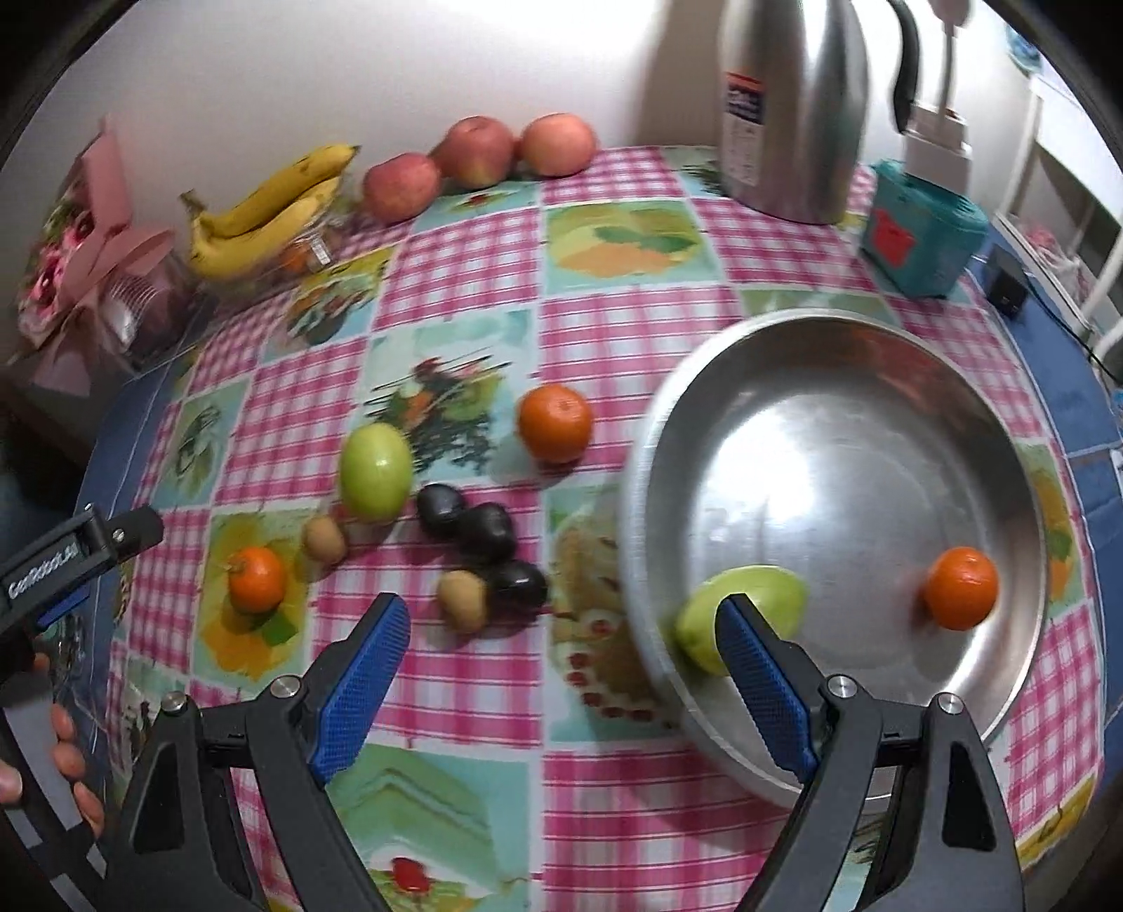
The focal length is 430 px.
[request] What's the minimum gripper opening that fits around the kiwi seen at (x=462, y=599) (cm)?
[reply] 2.0
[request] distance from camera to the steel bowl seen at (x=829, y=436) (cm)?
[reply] 18.8
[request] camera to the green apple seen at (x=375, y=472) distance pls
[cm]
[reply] 18.4
